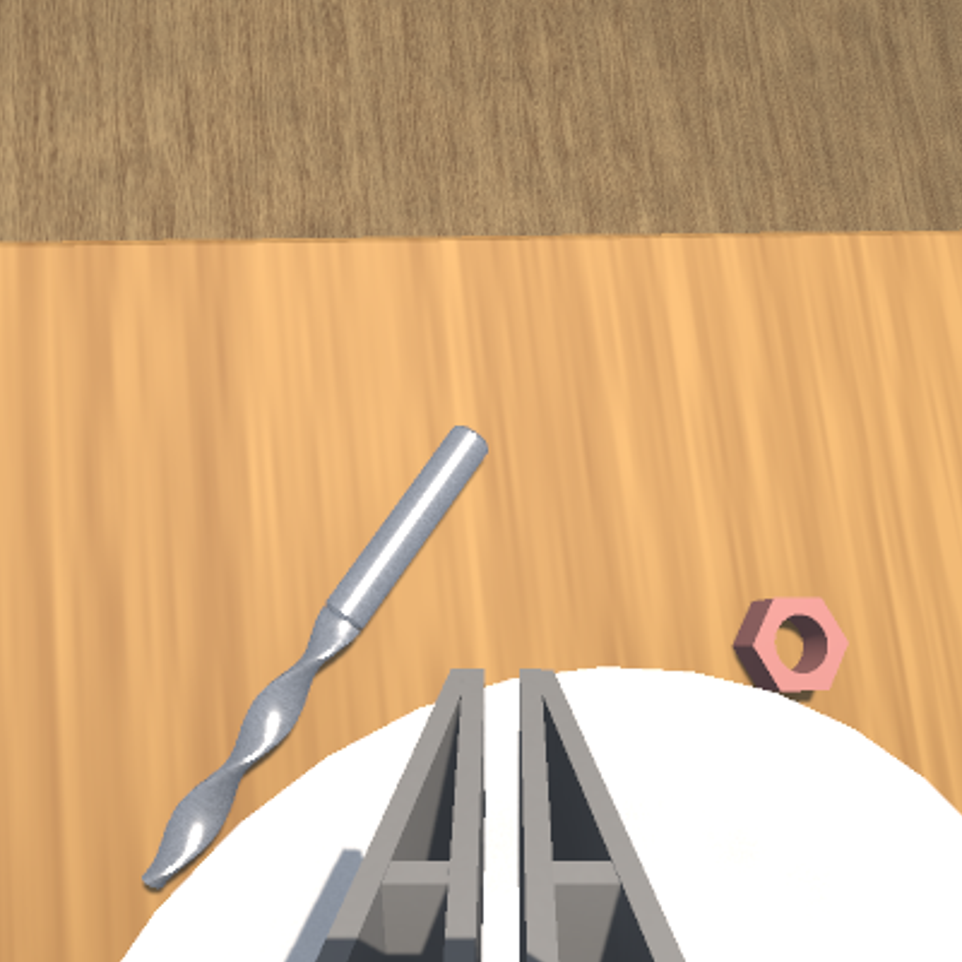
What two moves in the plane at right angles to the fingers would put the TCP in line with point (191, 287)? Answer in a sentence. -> To center point (191, 287) on the tool axis, the gripper moves 0.064 meters to the left and 0.010 meters up.
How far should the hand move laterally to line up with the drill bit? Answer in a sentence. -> The sideways correction needed to align the end effector with the drill bit is 0.034 meters to the left.
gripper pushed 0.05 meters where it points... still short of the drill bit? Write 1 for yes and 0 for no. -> 1
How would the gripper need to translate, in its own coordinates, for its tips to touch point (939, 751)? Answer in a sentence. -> The arm brings its fingertips to point (939, 751) by translating the gripper 0.097 meters to the right, 0.089 meters down and 0.097 meters forward.
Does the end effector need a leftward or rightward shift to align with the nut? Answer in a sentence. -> To center on the nut, the arm must translate right.
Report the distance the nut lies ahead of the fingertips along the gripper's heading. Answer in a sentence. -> The approach-axis offset between the TCP and the nut is 0.102 meters.
